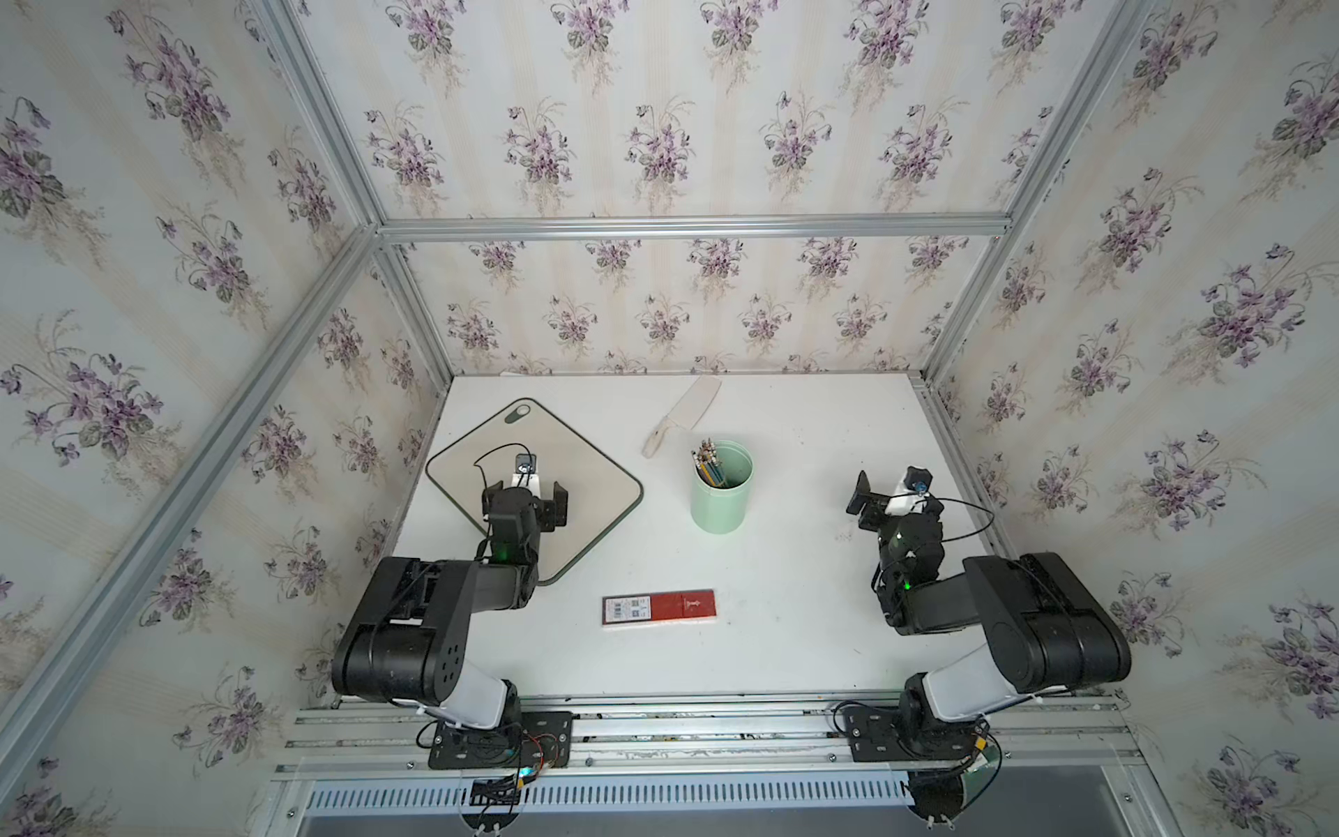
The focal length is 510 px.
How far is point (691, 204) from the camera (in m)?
0.969
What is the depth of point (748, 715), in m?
0.777
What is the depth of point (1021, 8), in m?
0.746
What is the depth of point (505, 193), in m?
0.942
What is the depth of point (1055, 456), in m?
0.913
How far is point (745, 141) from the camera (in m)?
0.892
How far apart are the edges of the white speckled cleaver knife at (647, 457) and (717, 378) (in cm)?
28.7
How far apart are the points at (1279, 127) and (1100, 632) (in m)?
0.635
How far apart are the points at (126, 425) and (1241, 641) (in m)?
1.309
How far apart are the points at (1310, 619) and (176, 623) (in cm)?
128.8
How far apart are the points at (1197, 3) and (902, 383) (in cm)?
73.8
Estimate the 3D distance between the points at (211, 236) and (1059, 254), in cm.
128.8
